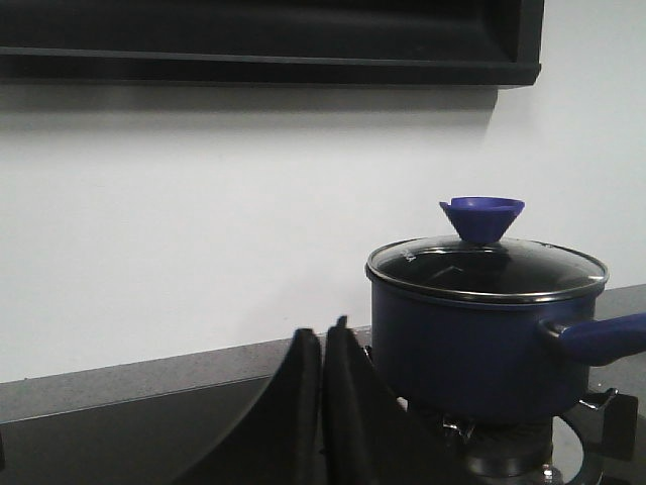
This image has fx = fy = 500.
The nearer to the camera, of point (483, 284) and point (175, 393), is point (483, 284).
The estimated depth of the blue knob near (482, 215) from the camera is 34.9 centimeters.
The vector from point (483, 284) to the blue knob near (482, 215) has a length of 5.7 centimeters.
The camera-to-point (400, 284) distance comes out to 33.5 centimeters.
